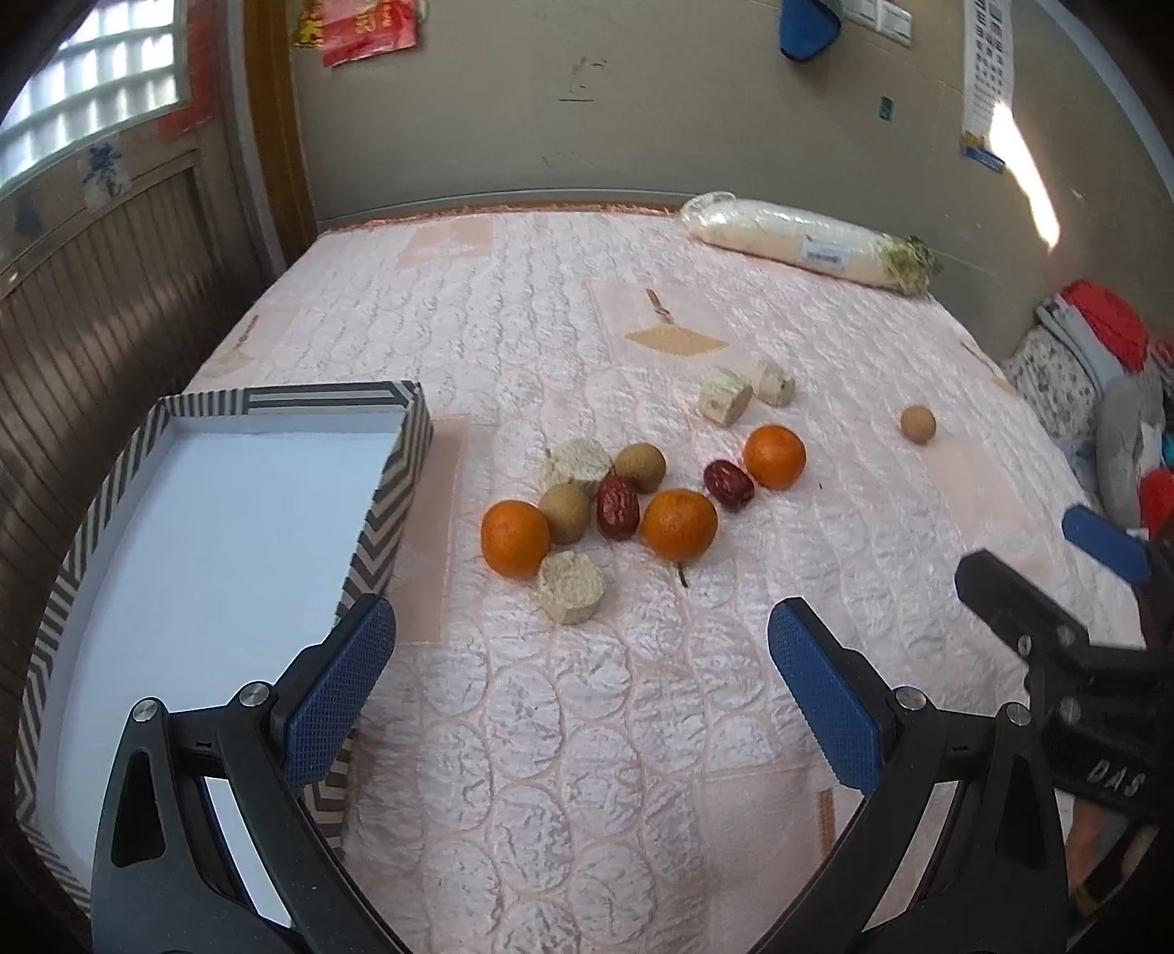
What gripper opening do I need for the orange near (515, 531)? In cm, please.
Around 2.8 centimetres, I'd say.

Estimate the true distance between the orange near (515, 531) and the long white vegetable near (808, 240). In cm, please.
Approximately 45.0 centimetres.

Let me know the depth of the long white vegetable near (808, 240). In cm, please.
It's roughly 39.6 centimetres from the lens.

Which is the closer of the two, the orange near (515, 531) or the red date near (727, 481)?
the orange

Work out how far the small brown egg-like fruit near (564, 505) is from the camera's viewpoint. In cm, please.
I'd estimate 19.4 centimetres.

